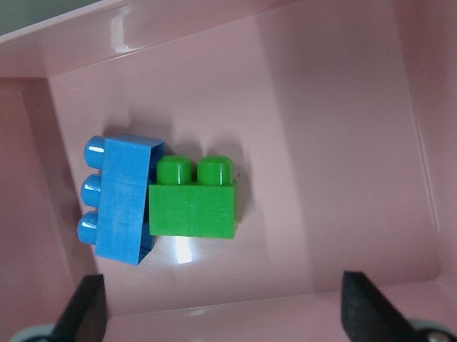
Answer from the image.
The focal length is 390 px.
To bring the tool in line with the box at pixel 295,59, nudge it right.
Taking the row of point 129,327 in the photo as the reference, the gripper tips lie above it.
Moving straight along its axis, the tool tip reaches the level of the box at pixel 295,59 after 14.1 centimeters.
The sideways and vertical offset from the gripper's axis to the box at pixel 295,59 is 6.4 centimeters to the right and 10.3 centimeters up.
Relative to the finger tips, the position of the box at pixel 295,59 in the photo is higher.
